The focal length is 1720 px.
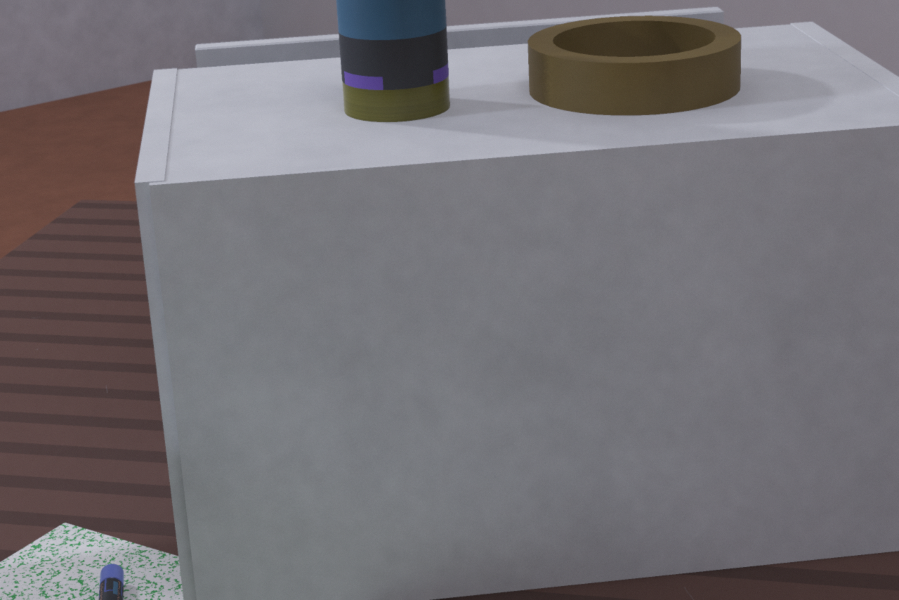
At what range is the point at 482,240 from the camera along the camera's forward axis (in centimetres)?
73.1

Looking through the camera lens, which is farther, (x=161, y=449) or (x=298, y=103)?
(x=161, y=449)

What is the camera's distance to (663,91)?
76.6cm

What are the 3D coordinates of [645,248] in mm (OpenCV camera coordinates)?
(84, -22, 741)

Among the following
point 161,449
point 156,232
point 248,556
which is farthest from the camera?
point 161,449

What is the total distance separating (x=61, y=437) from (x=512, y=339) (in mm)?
339

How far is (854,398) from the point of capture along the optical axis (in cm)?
77.9

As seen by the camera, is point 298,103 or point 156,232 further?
point 298,103

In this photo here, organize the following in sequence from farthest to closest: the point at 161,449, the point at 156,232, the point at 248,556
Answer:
the point at 161,449, the point at 248,556, the point at 156,232

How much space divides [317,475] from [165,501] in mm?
163

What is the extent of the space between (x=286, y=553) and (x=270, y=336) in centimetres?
10.5

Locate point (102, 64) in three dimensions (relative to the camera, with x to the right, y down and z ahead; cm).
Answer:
(-89.9, -60.8, 445.7)

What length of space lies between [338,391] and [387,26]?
16.3 centimetres

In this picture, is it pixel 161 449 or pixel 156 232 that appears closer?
pixel 156 232

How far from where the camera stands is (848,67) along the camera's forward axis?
835mm

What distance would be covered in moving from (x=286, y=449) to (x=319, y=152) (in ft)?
0.428

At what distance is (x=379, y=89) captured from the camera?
2.539 feet

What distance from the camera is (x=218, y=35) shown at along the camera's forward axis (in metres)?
4.650

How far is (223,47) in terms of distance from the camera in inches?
39.71

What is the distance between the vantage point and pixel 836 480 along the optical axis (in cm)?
79.3

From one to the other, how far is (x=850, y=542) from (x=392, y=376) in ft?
0.767

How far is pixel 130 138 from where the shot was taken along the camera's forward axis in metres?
4.020

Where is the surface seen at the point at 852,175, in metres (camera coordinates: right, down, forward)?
(0.173, -0.053, 0.741)
